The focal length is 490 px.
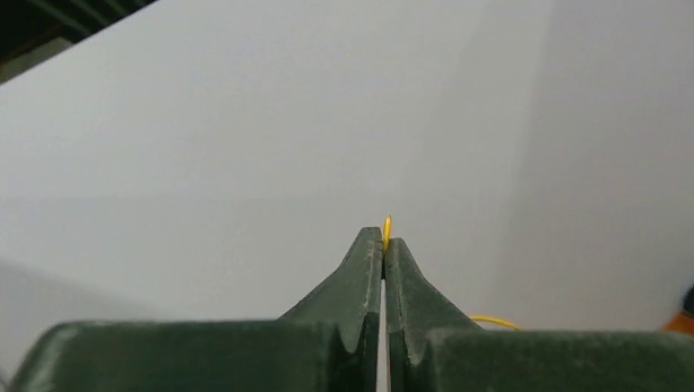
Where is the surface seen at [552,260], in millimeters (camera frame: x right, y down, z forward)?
(342, 107, 790)

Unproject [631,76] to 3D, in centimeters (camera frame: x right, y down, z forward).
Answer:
(47.4, -20.0, 76.9)

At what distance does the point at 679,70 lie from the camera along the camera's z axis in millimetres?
785

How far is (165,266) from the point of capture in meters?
0.662

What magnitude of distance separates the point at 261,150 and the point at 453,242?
321mm

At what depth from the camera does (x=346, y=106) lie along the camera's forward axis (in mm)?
684

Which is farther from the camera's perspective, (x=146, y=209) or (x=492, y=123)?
(x=492, y=123)

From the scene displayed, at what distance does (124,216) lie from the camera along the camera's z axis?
2.101 feet

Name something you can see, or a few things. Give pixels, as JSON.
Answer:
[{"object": "yellow cable", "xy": [385, 227]}]

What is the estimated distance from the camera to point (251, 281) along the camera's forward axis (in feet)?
2.266

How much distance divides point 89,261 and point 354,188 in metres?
0.352

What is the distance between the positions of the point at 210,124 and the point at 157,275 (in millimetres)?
208

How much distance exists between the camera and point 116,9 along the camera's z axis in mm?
2944

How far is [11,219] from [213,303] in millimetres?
256

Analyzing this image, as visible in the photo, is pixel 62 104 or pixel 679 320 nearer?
pixel 62 104

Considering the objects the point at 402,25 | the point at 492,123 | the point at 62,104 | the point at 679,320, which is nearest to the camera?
the point at 62,104

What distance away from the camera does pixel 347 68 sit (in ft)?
2.221

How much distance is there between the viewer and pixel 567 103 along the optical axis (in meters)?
0.754
